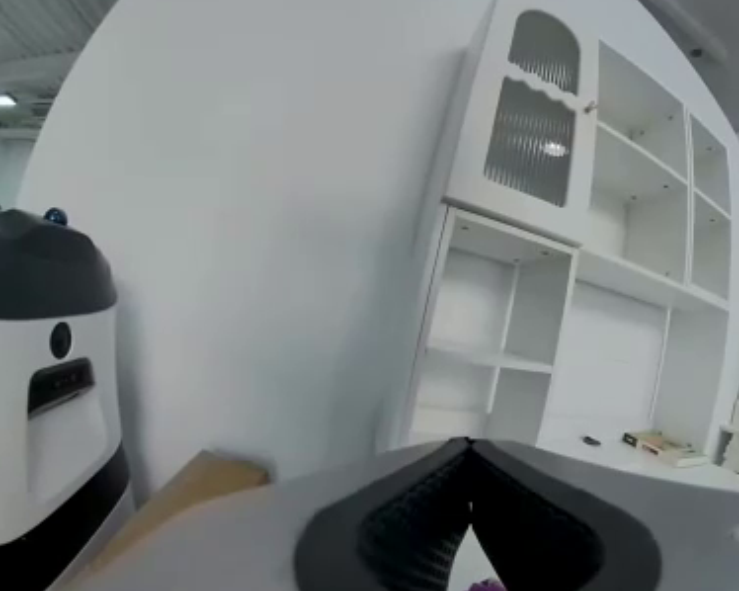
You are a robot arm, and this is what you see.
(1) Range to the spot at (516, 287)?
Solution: 686 millimetres
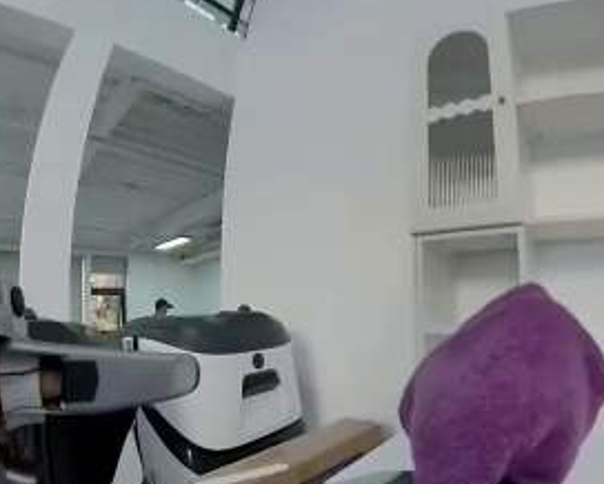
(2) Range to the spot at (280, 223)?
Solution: 1630 millimetres
